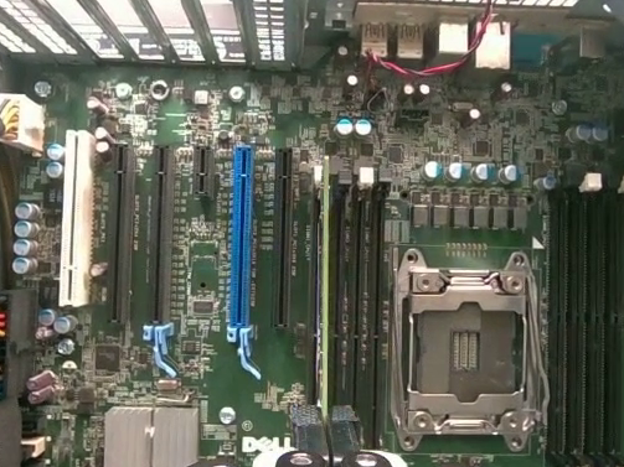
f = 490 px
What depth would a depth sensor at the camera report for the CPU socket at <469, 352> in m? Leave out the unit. 0.251
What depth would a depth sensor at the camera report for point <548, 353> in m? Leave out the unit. 0.254
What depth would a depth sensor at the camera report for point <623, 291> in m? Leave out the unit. 0.258
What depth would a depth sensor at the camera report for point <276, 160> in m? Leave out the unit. 0.247
